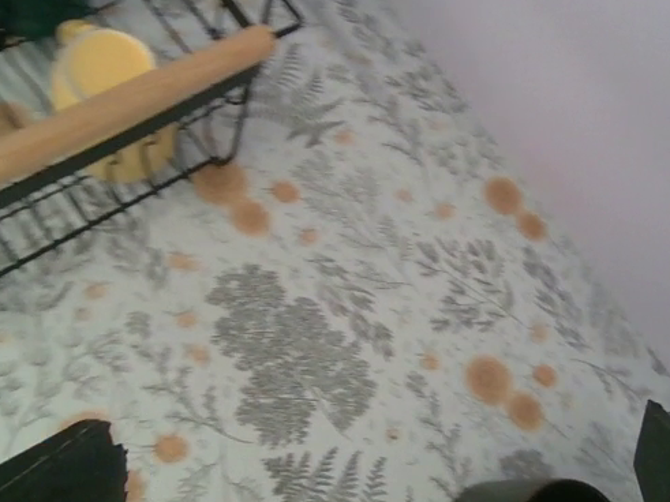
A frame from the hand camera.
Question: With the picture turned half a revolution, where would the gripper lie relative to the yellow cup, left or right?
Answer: Left

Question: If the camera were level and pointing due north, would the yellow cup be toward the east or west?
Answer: West

